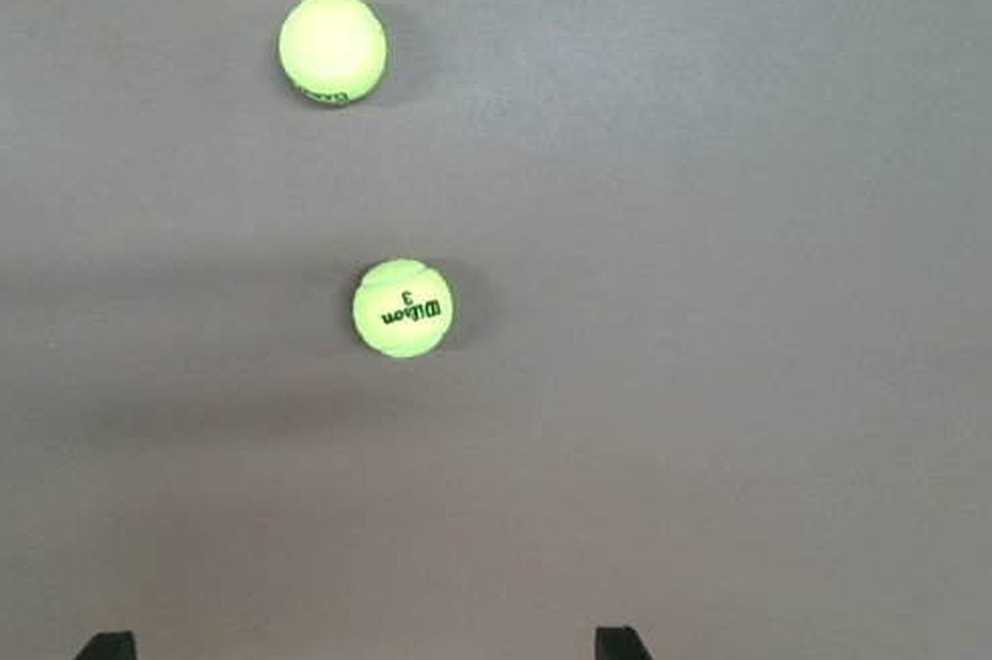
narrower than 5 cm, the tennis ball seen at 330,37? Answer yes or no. No
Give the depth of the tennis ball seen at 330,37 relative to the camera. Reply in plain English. From the viewpoint of this photo, the tennis ball seen at 330,37 is 48.0 cm away.
